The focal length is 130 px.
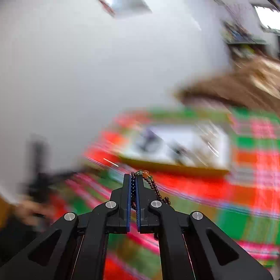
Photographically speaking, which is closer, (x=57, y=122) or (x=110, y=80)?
(x=57, y=122)

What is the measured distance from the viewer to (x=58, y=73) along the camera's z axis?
2.364 ft

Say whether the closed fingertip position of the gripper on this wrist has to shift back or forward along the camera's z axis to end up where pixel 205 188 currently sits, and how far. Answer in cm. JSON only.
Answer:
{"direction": "forward", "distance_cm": 7.9}

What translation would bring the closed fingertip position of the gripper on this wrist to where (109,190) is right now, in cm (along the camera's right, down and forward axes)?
(-6.5, 7.9, 16.7)

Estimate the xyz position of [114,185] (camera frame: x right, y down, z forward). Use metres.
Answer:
(-0.060, 0.108, 0.302)

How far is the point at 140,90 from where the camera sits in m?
1.07

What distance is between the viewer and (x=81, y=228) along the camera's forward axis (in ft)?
0.19

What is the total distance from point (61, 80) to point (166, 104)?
0.95 m

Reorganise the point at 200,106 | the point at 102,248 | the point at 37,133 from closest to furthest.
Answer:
the point at 102,248
the point at 200,106
the point at 37,133

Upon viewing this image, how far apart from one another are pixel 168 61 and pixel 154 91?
35.5 cm

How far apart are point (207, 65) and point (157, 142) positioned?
154.7cm

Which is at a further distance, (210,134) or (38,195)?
(210,134)

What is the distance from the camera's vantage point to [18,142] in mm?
708

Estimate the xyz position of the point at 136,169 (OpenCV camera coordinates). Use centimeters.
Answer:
(-0.8, 7.2, 31.8)

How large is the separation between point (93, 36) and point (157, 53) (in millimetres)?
568

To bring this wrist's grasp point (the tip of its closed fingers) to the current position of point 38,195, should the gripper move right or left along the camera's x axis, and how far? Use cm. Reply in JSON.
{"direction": "left", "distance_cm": 19.8}

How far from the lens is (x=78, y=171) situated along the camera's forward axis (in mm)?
279

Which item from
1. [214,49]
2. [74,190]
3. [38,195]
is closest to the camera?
[38,195]

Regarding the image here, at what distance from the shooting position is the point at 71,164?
1.01 metres

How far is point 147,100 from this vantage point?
1.14 metres

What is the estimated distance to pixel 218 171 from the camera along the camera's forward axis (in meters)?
0.20

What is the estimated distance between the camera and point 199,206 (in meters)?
0.18

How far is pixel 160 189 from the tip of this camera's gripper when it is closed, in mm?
139

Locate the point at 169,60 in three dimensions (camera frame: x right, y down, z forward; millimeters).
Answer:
(295, -765, 1081)

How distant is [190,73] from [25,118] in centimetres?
158.6

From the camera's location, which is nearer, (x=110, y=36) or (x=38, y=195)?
(x=38, y=195)

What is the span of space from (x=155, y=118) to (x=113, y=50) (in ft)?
2.48
